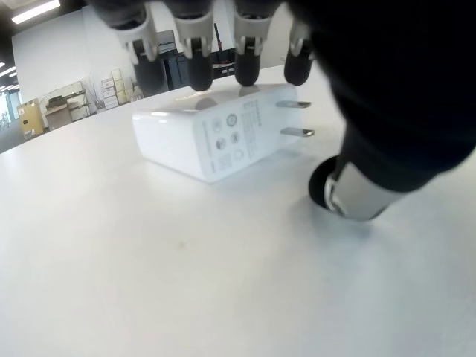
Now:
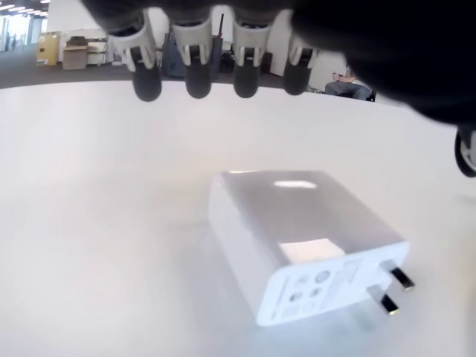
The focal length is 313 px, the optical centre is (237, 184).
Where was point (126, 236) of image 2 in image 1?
out of view
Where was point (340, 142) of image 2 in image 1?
hidden
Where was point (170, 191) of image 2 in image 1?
[28, 233]
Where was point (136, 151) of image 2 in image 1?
[27, 195]
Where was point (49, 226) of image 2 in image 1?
out of view
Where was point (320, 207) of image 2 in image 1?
moved
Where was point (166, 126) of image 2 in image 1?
[76, 154]
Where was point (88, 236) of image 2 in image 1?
out of view
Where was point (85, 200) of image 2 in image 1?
out of view
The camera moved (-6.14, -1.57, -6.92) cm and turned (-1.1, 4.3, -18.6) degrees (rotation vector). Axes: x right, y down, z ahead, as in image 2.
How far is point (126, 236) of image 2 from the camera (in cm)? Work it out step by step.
Match in image 1: out of view, so can't triangulate
Depth by eye ≈ 12.5 cm
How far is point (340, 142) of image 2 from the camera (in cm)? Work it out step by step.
Match in image 1: hidden, so can't triangulate
Depth by eye ≈ 32.0 cm
